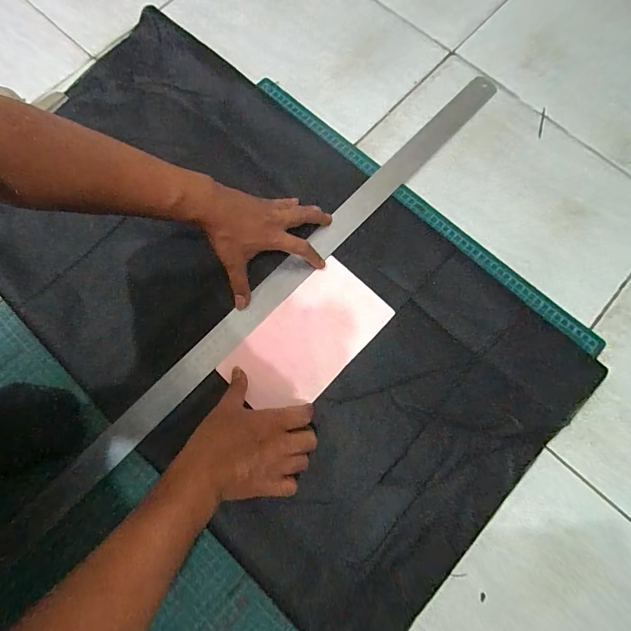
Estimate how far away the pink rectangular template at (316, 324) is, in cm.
44.9
